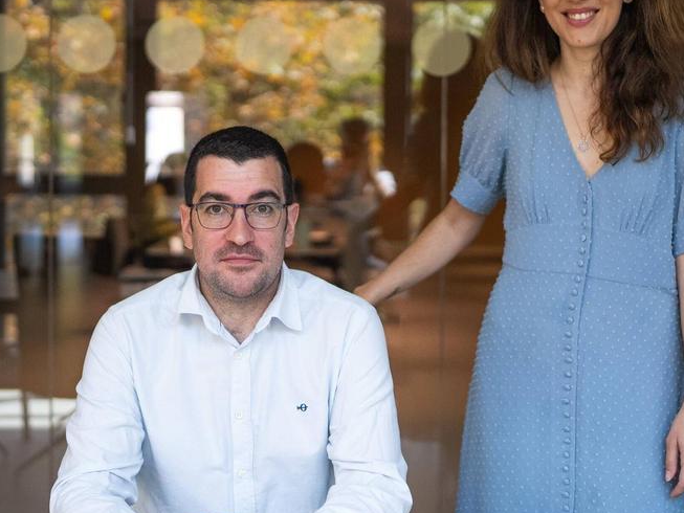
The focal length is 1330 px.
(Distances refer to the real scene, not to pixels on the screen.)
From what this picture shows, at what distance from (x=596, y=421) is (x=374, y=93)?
2.88m

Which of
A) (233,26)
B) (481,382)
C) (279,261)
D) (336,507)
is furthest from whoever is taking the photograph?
(233,26)

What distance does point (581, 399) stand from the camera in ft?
8.79

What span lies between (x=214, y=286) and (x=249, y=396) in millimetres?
205

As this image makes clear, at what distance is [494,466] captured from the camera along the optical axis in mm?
2754

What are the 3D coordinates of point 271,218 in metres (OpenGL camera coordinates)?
(-0.12, 0.07, -2.34)

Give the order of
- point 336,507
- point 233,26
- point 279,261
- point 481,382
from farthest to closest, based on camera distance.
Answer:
point 233,26 → point 481,382 → point 279,261 → point 336,507

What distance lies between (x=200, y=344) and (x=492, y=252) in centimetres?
314

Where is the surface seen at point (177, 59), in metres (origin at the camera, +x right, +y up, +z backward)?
(-0.66, 0.80, -5.36)

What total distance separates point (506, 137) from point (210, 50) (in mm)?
2743

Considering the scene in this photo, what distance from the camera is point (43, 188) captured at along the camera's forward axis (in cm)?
542

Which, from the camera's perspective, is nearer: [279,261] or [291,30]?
[279,261]

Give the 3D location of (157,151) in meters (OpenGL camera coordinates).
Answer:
(-0.75, 0.43, -5.38)

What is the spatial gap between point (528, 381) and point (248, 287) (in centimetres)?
71

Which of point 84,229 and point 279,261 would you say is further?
point 84,229

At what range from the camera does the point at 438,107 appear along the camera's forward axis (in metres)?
5.37

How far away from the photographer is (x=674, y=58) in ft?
8.76

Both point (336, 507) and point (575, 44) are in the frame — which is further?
point (575, 44)

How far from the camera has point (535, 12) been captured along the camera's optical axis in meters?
2.84

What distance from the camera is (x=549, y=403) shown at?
2.71m

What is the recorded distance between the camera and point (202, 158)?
235 centimetres

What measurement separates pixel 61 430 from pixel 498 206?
2046 millimetres

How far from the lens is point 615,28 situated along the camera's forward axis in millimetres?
2737
